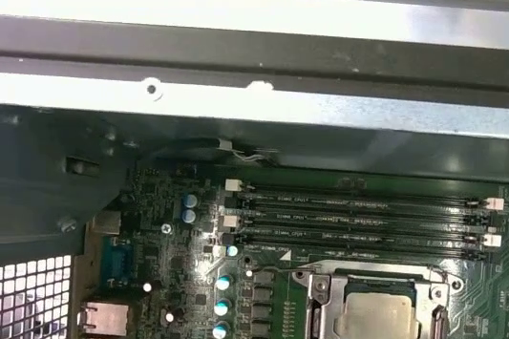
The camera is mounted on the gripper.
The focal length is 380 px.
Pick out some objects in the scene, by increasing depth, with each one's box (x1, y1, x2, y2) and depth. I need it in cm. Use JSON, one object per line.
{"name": "blue capacitor", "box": [214, 299, 231, 316], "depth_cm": 21.9}
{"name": "blue capacitor", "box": [215, 275, 231, 291], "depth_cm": 21.9}
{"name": "blue capacitor", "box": [181, 209, 197, 223], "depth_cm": 21.9}
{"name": "blue capacitor", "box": [182, 194, 198, 208], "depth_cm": 22.0}
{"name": "black RAM slot", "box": [253, 184, 484, 209], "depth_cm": 22.6}

